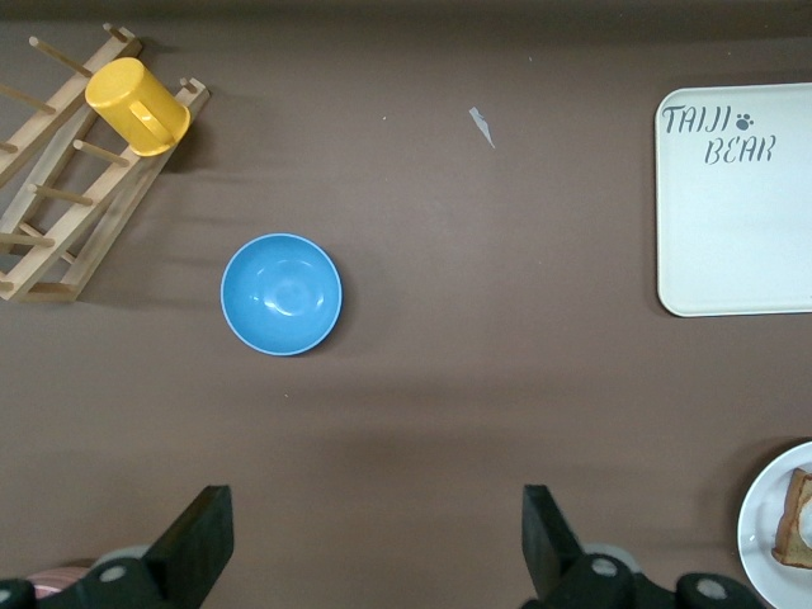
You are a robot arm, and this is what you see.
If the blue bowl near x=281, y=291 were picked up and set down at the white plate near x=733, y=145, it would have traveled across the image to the right.
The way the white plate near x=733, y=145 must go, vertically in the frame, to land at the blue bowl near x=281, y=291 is down.
